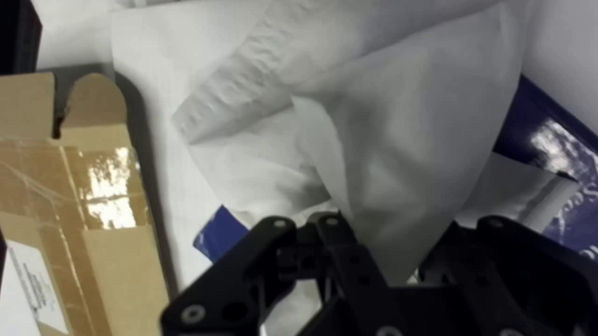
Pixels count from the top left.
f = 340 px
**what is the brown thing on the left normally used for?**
it's a cardboard box, normally used for packing, storing or shipping things.

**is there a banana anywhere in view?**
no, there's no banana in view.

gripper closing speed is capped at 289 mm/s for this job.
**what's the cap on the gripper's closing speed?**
the closing speed is capped at 289 mm/s.

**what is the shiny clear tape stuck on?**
the brown cardboard box

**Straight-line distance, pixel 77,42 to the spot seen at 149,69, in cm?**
approximately 8.9 centimeters

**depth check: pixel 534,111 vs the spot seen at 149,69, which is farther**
the spot seen at 149,69

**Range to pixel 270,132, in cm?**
approximately 15.9 centimeters

